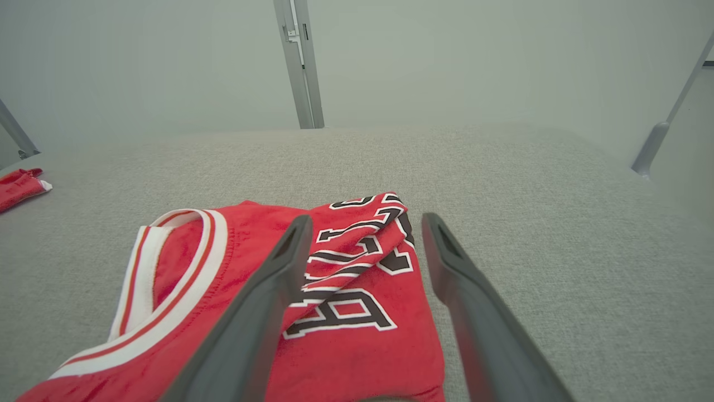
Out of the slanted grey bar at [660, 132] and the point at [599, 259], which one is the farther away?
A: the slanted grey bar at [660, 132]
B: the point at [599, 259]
A
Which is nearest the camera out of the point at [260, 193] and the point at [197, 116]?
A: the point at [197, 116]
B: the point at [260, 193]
B
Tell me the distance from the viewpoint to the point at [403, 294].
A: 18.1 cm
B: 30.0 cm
A
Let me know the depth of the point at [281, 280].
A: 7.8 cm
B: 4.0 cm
A
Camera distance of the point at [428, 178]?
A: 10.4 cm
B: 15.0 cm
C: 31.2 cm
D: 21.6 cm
C
